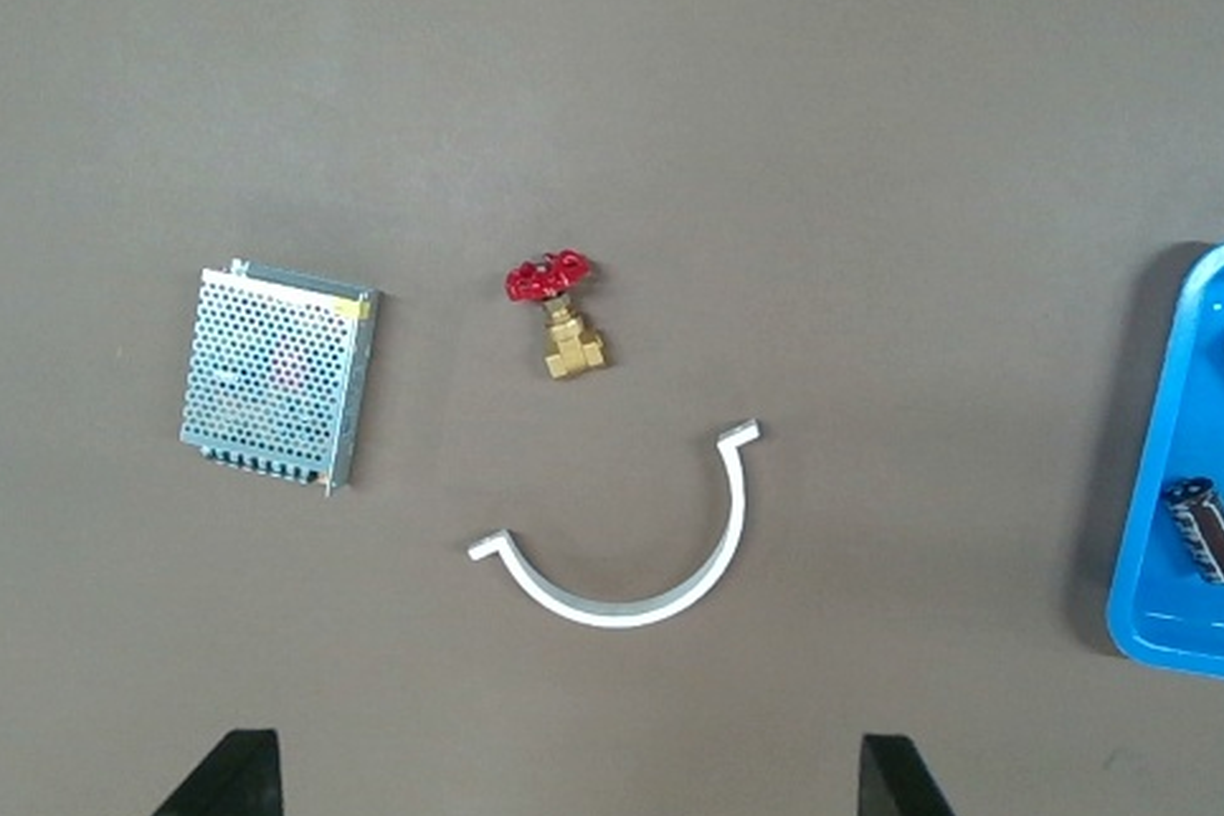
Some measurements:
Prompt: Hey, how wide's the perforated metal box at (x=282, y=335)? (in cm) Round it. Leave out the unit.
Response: 11

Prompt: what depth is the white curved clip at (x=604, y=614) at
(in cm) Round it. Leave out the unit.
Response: 63

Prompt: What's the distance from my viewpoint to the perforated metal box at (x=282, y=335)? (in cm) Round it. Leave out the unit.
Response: 59

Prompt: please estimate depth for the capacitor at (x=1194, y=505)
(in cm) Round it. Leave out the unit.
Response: 59

